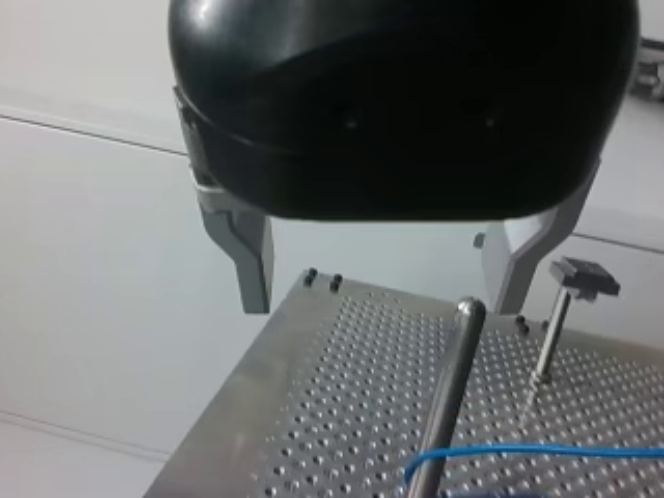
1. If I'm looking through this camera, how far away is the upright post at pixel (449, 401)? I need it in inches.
around 9.3 inches
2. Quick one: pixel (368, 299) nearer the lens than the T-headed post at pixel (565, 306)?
no
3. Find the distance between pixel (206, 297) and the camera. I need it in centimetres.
around 129.2 centimetres
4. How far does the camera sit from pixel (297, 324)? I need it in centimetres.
around 58.2 centimetres
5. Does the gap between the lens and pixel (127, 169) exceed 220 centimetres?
no
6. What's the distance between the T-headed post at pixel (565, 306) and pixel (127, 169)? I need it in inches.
around 36.8 inches
